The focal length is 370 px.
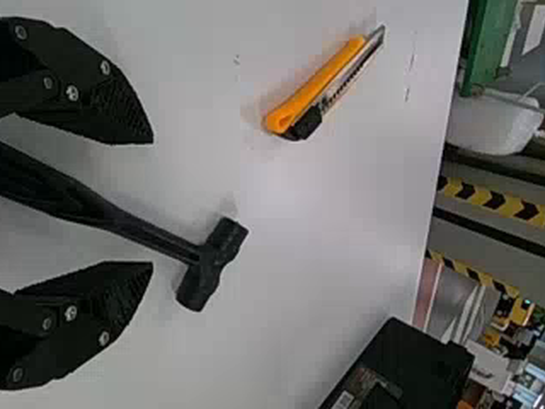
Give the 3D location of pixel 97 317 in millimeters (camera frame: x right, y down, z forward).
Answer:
(-65, 42, 137)

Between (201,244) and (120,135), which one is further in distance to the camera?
(201,244)

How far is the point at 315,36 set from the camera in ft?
0.94

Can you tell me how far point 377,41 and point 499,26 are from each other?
8.071ft

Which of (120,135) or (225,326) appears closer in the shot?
(120,135)

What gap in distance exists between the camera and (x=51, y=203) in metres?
0.18

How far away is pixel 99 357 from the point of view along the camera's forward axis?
247 mm

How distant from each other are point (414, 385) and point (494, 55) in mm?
2450

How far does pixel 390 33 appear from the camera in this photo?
35.9 cm

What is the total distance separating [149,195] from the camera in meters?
0.23

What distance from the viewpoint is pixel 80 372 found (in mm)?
240

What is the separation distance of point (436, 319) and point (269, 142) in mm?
5259

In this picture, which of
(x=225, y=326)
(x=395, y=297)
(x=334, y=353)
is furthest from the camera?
(x=395, y=297)

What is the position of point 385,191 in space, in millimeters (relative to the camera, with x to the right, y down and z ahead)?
(147, -17, 479)

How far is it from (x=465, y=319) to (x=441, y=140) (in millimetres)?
7164

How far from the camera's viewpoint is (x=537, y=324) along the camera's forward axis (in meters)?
9.20

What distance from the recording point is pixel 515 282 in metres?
2.49

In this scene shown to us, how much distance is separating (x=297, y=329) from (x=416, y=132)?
29.5 centimetres

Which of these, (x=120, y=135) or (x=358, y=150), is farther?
(x=358, y=150)

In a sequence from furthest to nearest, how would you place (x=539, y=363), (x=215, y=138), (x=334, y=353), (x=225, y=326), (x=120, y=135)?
(x=539, y=363)
(x=334, y=353)
(x=225, y=326)
(x=215, y=138)
(x=120, y=135)

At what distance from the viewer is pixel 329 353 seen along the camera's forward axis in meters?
0.54

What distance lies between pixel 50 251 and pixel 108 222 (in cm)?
3.6

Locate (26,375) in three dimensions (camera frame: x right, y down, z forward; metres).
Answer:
(-0.075, 0.052, 0.112)
